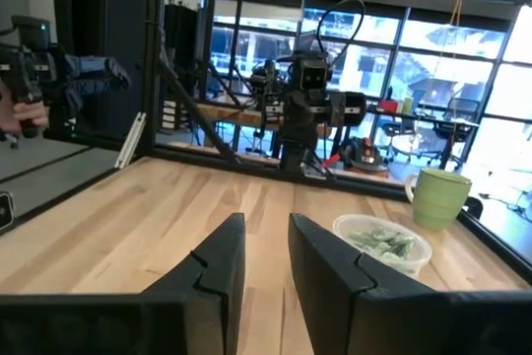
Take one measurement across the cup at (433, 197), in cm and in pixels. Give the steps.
True span ≈ 11.4 cm
Edge pixels: (405, 188), (461, 207)
Span in the image = √((461 − 405)² + (207 − 188)²) = 59 px
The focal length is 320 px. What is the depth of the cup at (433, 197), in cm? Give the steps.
Depth = focal length × true span / span in the image = 320 × 11.4 / 59 = 61.8 cm
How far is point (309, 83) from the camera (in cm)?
59.3
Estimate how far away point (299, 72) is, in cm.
59.9
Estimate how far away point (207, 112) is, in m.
1.727
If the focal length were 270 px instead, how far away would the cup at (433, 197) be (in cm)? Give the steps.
Depth = focal length × true span / span in the image = 270 × 11.4 / 59 = 52.2 cm
